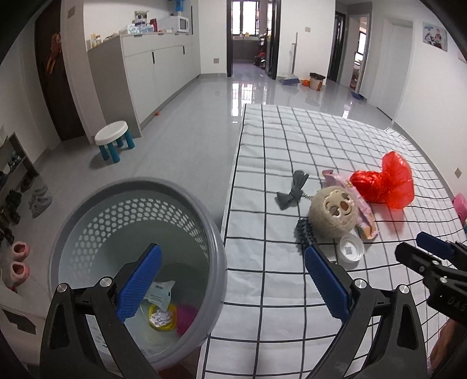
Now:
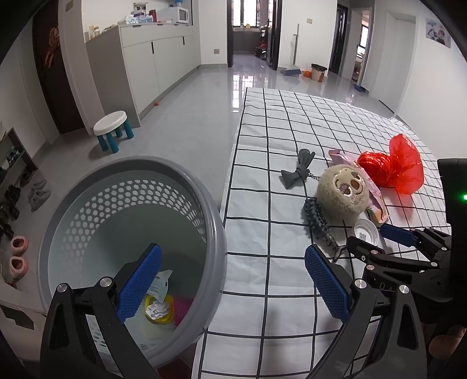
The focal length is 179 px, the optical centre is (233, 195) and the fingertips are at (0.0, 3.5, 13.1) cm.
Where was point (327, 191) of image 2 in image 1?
[318, 213]
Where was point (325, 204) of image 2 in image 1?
[316, 224]
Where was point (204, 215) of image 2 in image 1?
[205, 233]
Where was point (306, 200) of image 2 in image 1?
[298, 220]
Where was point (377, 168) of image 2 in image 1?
[368, 186]
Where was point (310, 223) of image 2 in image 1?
[302, 241]
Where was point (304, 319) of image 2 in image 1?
[294, 326]
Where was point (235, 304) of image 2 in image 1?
[234, 313]
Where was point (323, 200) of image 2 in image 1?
[314, 220]
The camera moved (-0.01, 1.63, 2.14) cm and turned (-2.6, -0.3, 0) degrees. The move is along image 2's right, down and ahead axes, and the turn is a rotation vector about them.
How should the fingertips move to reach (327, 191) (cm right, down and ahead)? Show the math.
In image 1: (318, 213)
Lens distortion: too large to triangulate
Depth ~ 17.1 cm
Right of the camera ~ 9.9 cm
Down from the camera ~ -0.4 cm
Offset = (right, down, depth) - fingertips = (9.9, -0.4, 17.1) - (0.0, 3.5, 13.1) = (9.9, -3.9, 4.0) cm
Would the fingertips close on that exact spot? no
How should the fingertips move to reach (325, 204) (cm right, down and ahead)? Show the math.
In image 1: (316, 224)
Lens distortion: too large to triangulate
Depth ~ 17.5 cm
Right of the camera ~ 9.9 cm
Down from the camera ~ 1.0 cm
Offset = (right, down, depth) - fingertips = (9.9, 1.0, 17.5) - (0.0, 3.5, 13.1) = (9.9, -2.5, 4.4) cm
Would the fingertips close on that exact spot? no
